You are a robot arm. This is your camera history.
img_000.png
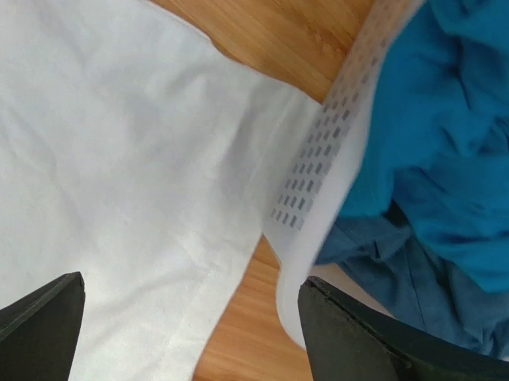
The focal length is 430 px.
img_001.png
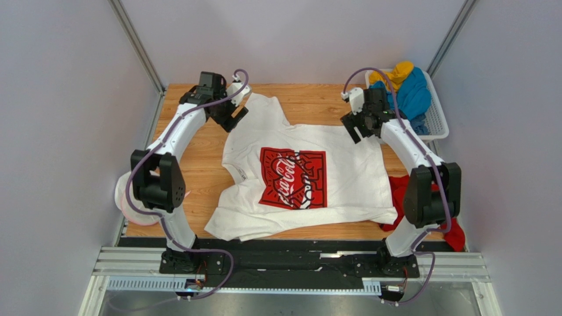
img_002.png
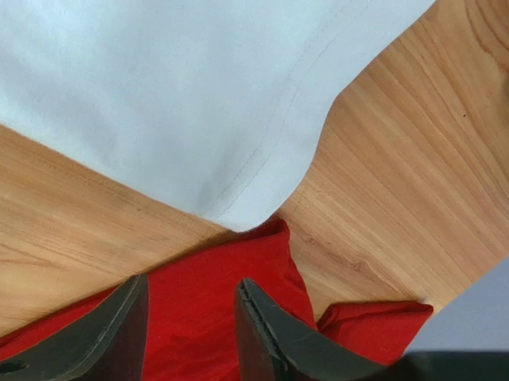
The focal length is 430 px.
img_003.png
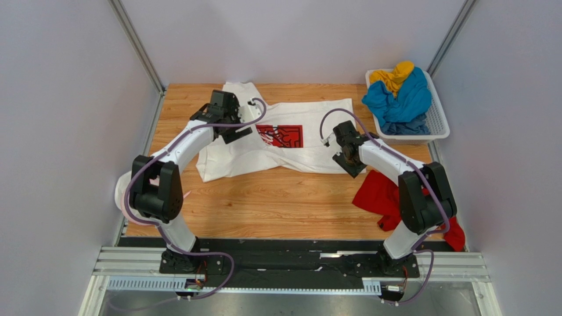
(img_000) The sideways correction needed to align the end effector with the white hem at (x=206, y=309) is 1.1 cm to the right.
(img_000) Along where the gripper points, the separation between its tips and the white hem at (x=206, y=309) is 6.9 cm.
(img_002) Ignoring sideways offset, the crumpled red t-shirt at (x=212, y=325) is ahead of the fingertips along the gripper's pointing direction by 3.0 cm.
